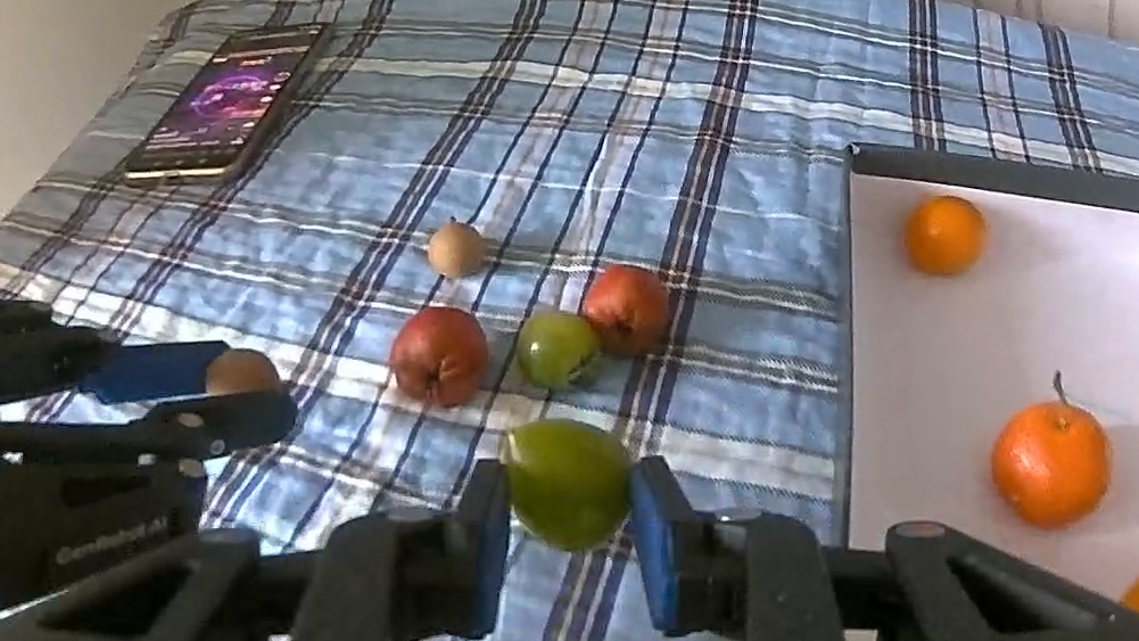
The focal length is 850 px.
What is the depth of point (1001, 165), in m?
0.317
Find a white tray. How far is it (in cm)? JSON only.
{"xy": [1135, 288], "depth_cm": 30.0}
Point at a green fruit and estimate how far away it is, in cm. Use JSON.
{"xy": [566, 468], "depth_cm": 14.4}
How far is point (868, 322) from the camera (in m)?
0.305
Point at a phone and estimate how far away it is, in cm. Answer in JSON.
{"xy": [224, 114], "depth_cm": 46.1}
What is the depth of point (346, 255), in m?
0.369
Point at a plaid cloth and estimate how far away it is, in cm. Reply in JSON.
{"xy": [585, 108], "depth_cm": 43.9}
